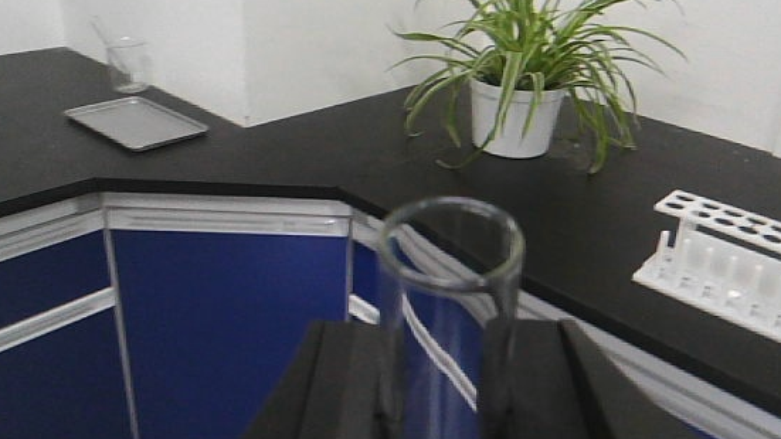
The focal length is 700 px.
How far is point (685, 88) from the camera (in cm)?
145.2
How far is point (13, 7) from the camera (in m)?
1.579
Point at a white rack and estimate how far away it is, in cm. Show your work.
Location: (760, 292)
Endpoints: (724, 319), (764, 217)
Size in pixels = √((764 - 724)² + (319 - 217)²) = 110 px
Physical size ≈ 13.4 cm
Depth = focal length × physical size / size in pixels = 700 × 13.4 / 110 = 85.3 cm
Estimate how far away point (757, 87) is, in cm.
135.9
